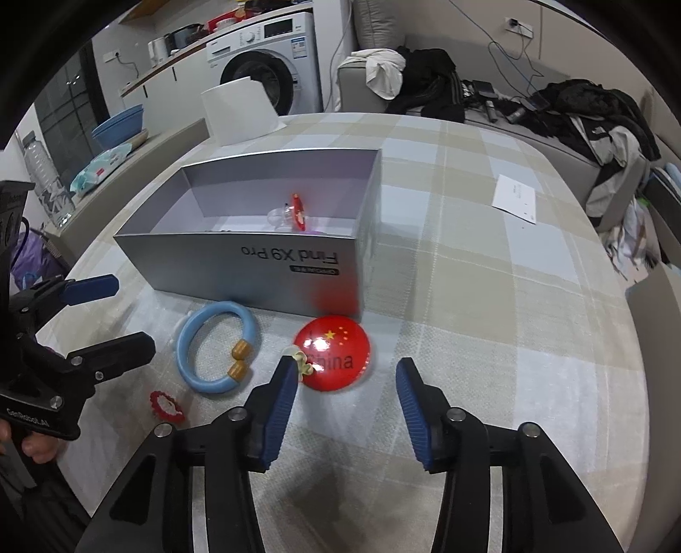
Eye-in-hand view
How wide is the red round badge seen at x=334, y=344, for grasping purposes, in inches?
approx. 1.3 in
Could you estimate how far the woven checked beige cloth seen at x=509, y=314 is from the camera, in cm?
approx. 14.7 cm
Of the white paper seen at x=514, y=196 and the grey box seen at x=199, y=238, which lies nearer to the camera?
the grey box
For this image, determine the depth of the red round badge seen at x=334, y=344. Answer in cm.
approx. 13.5 cm
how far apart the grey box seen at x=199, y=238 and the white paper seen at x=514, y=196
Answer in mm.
approx. 290 mm
